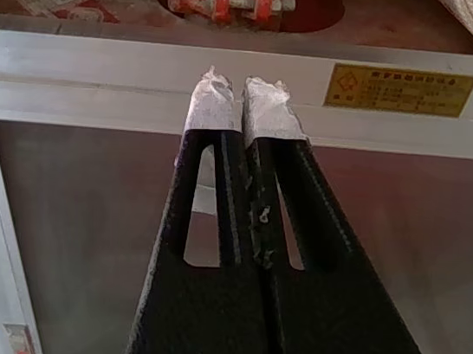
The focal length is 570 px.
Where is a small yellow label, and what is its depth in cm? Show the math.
Pixel: (367, 87)
Endpoints: (329, 84), (468, 96)
Apparent size = sqrt((468 - 329)^2 + (96 - 84)^2) = 140 px
True size ≈ 9.4 cm
Distance = focal length * true size / apparent size = 570 * 9.4 / 140 = 38.3 cm
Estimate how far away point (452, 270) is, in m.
0.504
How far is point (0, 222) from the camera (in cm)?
48.9
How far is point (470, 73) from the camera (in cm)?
36.7
